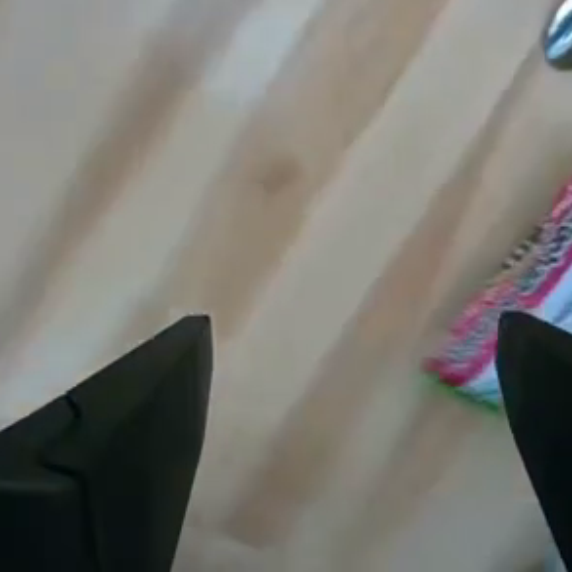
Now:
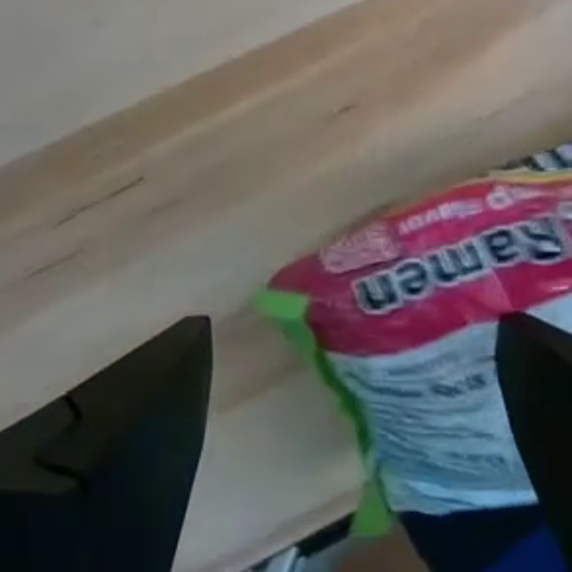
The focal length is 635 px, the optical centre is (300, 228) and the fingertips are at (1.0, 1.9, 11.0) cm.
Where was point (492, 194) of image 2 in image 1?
[485, 293]
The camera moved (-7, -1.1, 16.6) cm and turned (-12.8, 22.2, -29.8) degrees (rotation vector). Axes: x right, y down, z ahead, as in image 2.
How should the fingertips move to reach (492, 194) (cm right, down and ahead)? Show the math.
In image 1: (485, 293)
Lens distortion: small
Corrected for the turn = (485, 293) rotated by (12.8, -22.2, 29.8) degrees = (225, 174)
Shift in x = 225 − 492 = -267 px
Pixels from centre = 225 − 300 = -75 px
Depth = (focal length × move right − pixels from centre × move ahead) / shift = (635 × (-7) − (-75) × 16.6) / (-267) = (-4445 − (-1245)) / (-267) = -3200 / (-267) = 12.0 cm
Right of the camera = (x − centre x) × depth / focal length = (492 − 300) × 12.0 / 635 = 3.6 cm
Down from the camera = (y − centre y) × depth / focal length = (194 − 228) × 12.0 / 635 = -0.6 cm
From the fingertips = (right, down, depth) − fingertips = (3.6, -0.6, 12.0) − (1.0, 1.9, 11.0) = (2.6, -2.5, 1.0) cm
Between the fingers? no
